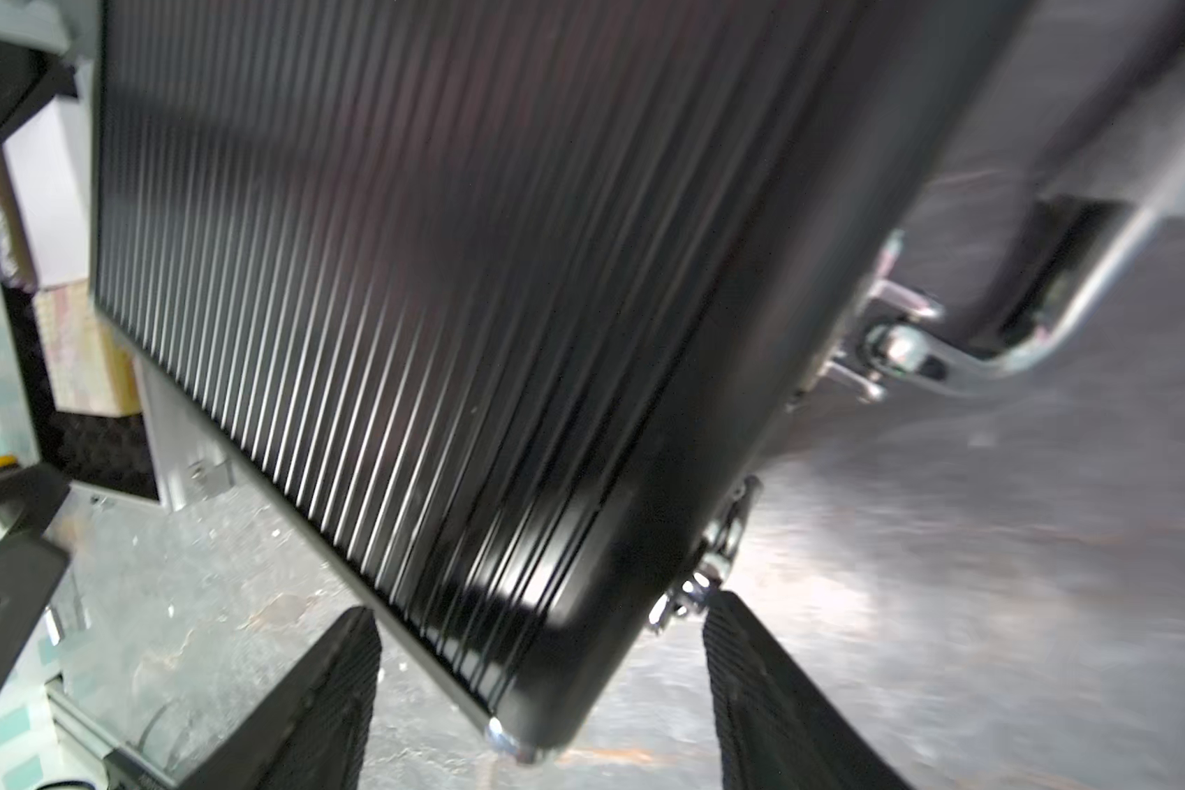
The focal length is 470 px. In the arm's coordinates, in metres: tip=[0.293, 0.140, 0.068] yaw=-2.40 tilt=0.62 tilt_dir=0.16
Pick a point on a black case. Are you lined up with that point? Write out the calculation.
Black case: at (451, 297)
Where the gripper would land if it went straight down: (632, 528)
Gap right in the image ~ -0.018 m
Gap up in the image ~ 0.064 m
Image right, in the arm's axes = (cos(yaw), sin(yaw)) = (cos(-2.40), sin(-2.40)) = (-0.737, -0.675)
Image up, in the arm's axes = (-sin(yaw), cos(yaw)) = (0.675, -0.737)
Move = gap right * image right + gap up * image up = -0.018 * (-0.737, -0.675) + 0.064 * (0.675, -0.737) = (0.056, -0.035) m
Goal = tip + move = (0.293, 0.140) + (0.056, -0.035) = (0.349, 0.105) m
Distance to move = sqrt(0.056**2 + (-0.035)**2) = 0.066 m
Lined up (within 0.02 m)? 0.066 >= 0.02, so no
